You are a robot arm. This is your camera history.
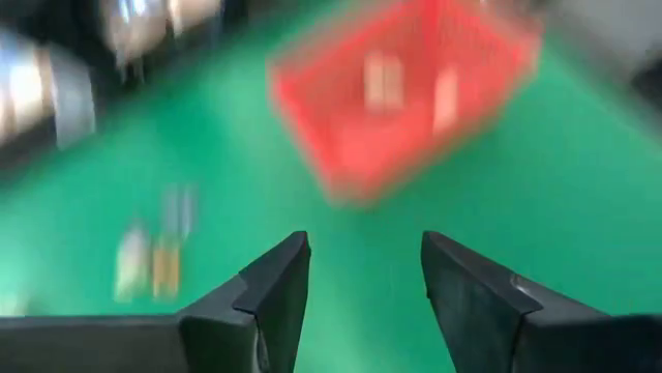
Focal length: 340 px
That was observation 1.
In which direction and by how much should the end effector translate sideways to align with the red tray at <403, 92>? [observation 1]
44 mm to the right
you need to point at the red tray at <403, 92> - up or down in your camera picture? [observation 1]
up
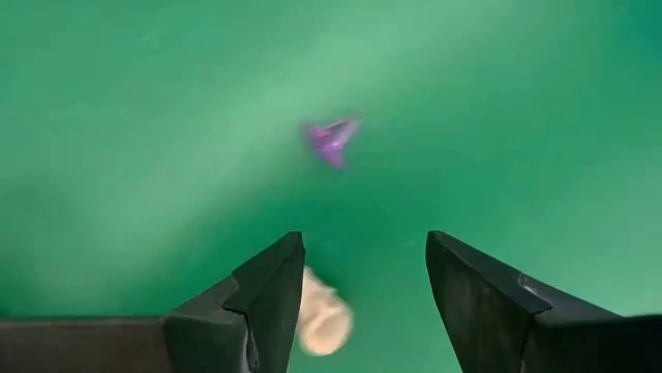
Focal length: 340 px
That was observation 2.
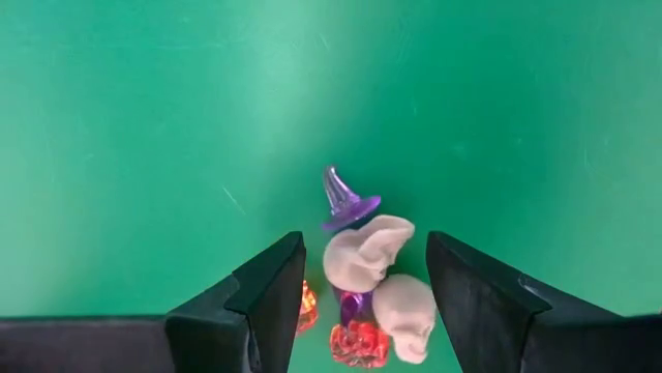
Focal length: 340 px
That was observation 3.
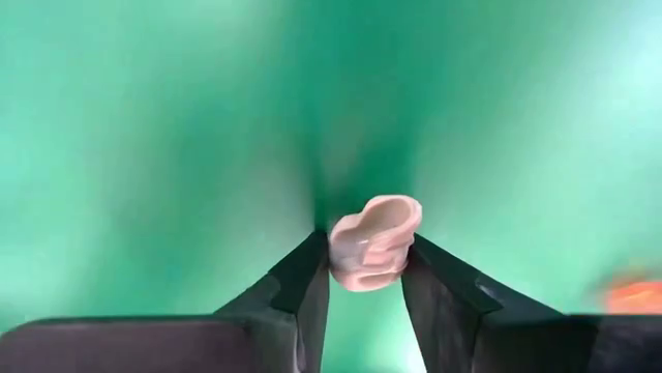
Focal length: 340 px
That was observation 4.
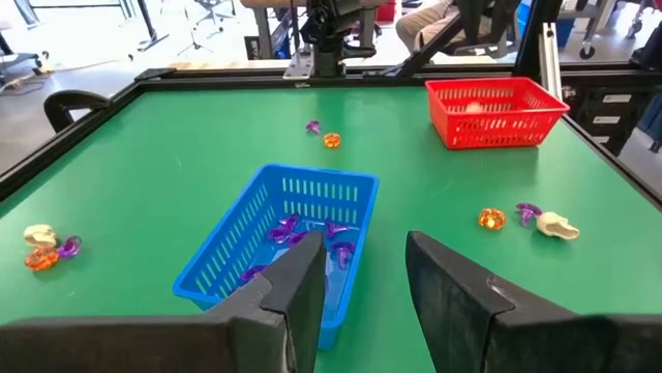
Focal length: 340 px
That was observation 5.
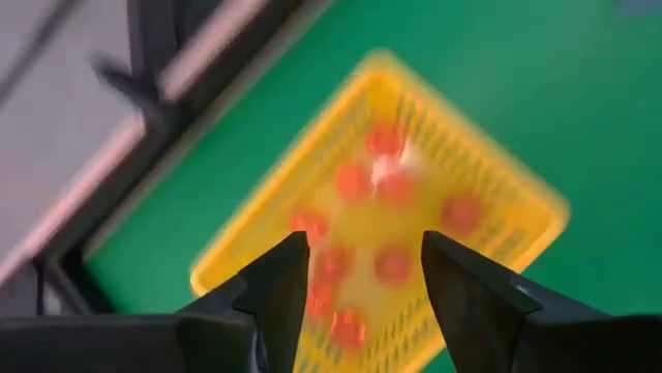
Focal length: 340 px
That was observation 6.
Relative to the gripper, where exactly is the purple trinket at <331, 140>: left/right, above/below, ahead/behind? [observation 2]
11 mm to the left, 34 mm up and 6 mm forward
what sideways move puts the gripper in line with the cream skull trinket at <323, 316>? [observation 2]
13 mm to the left
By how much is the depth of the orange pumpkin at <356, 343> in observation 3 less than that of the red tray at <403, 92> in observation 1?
155 mm
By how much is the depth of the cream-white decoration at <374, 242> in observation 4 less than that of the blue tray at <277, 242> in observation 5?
221 mm
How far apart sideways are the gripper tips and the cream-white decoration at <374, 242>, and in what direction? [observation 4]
1 mm to the right
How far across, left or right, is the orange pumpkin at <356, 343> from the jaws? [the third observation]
3 mm to the left
